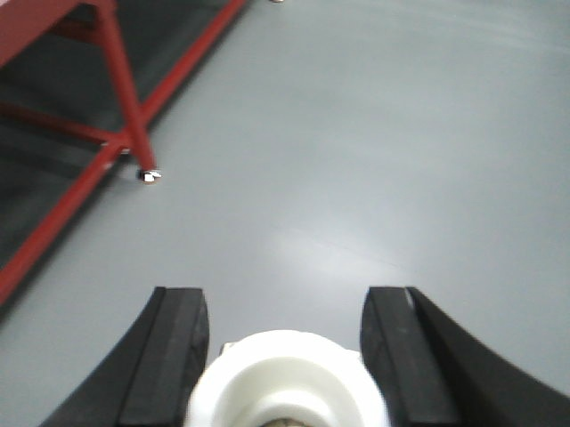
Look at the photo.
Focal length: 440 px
Input: Camera-to-round white cap at pixel (289, 378) range?
Output: approximately 0.11 meters
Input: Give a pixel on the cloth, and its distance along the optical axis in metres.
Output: not in view
Input: Estimate the distance between the camera and the spot at (364, 39).
Output: approximately 2.19 meters
